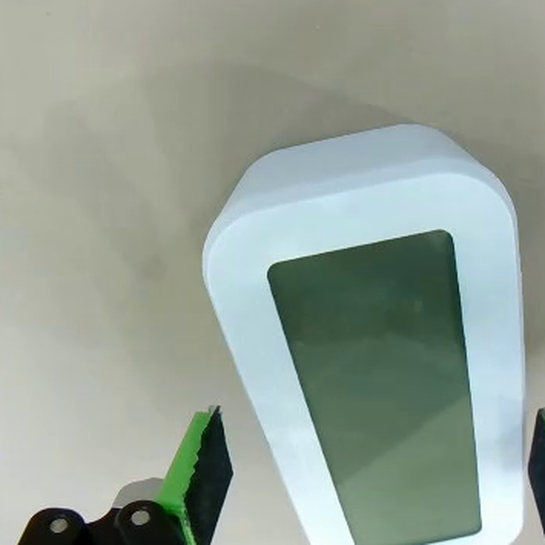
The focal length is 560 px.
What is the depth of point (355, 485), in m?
0.15
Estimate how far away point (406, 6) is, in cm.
13.6
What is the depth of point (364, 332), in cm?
12.6
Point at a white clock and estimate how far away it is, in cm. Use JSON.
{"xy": [363, 275], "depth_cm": 11.9}
